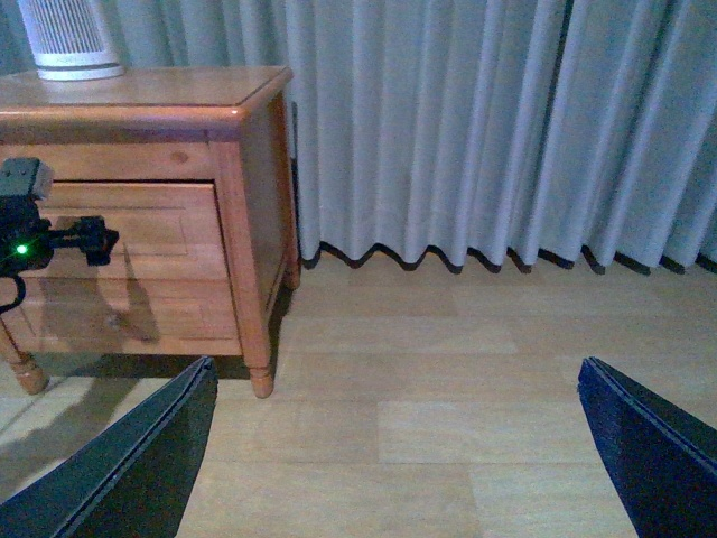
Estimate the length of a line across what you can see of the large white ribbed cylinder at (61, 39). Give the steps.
True size ≈ 12.0 cm
Edge pixels: (30, 48), (108, 26)
Size in the image = √((108 - 30)² + (48 - 26)²) = 81 px
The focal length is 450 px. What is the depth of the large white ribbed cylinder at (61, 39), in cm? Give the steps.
Distance from the camera = focal length × true size / size in the image = 450 × 12.0 / 81 = 66.7 cm
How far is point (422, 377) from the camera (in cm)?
85.7
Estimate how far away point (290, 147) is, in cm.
99.8
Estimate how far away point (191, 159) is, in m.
0.551
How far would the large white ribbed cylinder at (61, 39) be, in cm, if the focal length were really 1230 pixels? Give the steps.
Distance from the camera = focal length × true size / size in the image = 1230 × 12.0 / 81 = 182.2 cm
